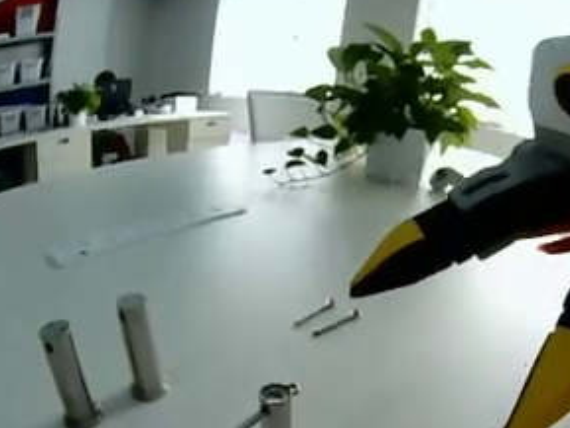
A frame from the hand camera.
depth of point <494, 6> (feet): 7.2
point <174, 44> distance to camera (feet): 15.5
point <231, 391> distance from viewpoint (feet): 0.8
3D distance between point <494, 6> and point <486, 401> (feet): 8.8
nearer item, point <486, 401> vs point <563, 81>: point <563, 81>
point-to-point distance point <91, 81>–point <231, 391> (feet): 18.0
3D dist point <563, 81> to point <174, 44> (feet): 17.2
